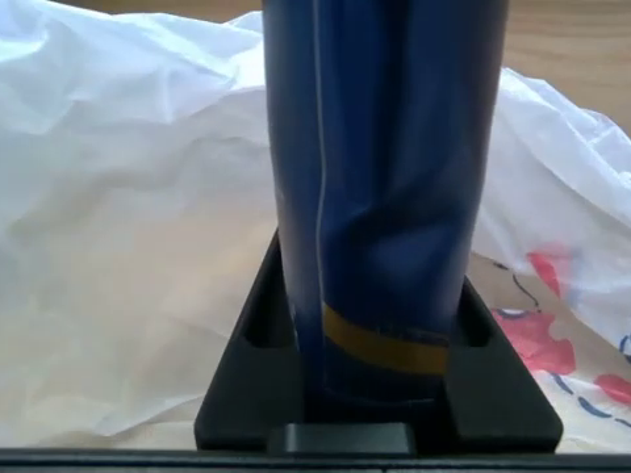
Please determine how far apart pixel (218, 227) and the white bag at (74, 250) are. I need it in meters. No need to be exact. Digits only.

0.07

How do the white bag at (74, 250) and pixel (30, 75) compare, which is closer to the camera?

pixel (30, 75)

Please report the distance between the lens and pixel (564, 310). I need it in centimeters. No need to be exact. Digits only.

18

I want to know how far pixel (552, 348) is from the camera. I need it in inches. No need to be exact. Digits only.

7

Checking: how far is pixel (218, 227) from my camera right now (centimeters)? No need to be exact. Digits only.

21

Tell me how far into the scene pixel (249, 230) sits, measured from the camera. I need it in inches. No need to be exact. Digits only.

9

